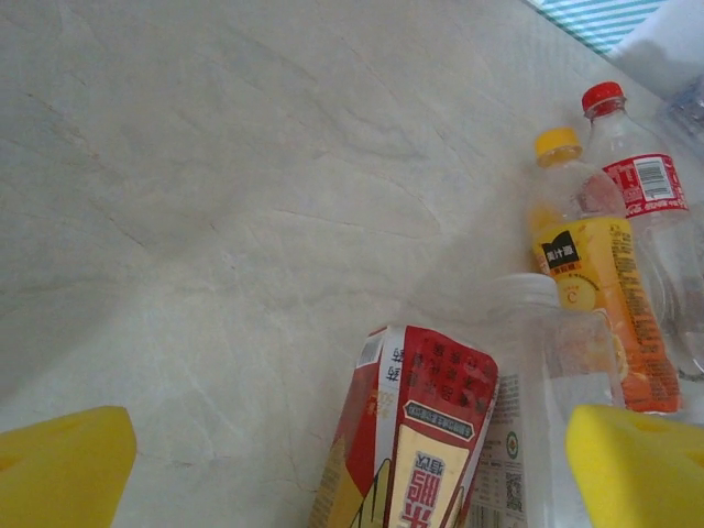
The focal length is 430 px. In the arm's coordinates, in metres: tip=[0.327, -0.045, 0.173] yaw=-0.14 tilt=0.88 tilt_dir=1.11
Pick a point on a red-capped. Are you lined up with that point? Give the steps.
Red-capped: pixel (597, 94)
Going straight down, the gripper lands at: (244, 431)
Gap right in the picture ≈ 0.262 m
Gap up in the picture ≈ 0.260 m
Picture right, in the arm's axes = (cos(yaw), sin(yaw)) = (cos(-0.14), sin(-0.14)) = (0.990, -0.140)
Picture up, in the arm's axes = (-sin(yaw), cos(yaw)) = (0.140, 0.990)
Move = gap right · picture right + gap up · picture up = 0.262 · (0.990, -0.140) + 0.260 · (0.140, 0.990) = (0.296, 0.221) m
Goal = tip + move = (0.327, -0.045) + (0.296, 0.221) = (0.623, 0.176) m
Length of the move = √(0.296² + 0.221²) = 0.369 m
Lined up (within 0.02 m)? 0.369 ≥ 0.02, so no
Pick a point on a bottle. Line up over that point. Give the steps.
Bottle: pixel (580, 228)
Going straight down, the gripper lands at: (244, 431)
Gap right in the picture ≈ 0.197 m
Gap up in the picture ≈ 0.122 m
Picture right, in the arm's axes = (cos(yaw), sin(yaw)) = (cos(-0.14), sin(-0.14)) = (0.990, -0.140)
Picture up, in the arm's axes = (-sin(yaw), cos(yaw)) = (0.140, 0.990)
Move = gap right · picture right + gap up · picture up = 0.197 · (0.990, -0.140) + 0.122 · (0.140, 0.990) = (0.212, 0.093) m
Goal = tip + move = (0.327, -0.045) + (0.212, 0.093) = (0.539, 0.048) m
Length of the move = √(0.212² + 0.093²) = 0.232 m
Lined up to begin with (within 0.02 m)? 0.232 ≥ 0.02, so no
